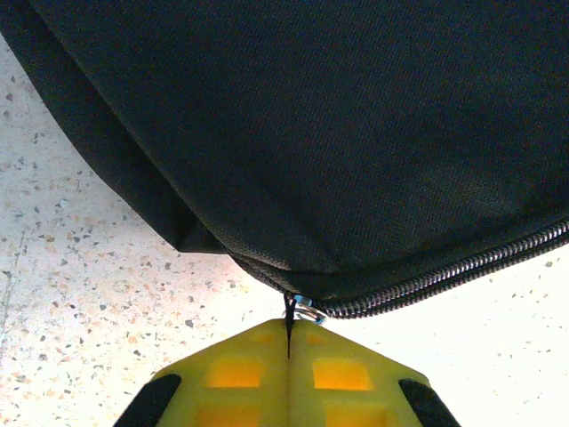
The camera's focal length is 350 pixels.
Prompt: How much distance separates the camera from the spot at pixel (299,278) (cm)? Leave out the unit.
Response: 11.4

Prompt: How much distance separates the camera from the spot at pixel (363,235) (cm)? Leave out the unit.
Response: 12.0

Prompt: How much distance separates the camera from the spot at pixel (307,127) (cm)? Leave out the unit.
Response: 13.0

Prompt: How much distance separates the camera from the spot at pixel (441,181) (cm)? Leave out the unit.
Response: 12.6

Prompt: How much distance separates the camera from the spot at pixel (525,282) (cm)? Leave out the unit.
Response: 17.0

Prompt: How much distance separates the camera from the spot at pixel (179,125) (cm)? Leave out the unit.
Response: 12.8

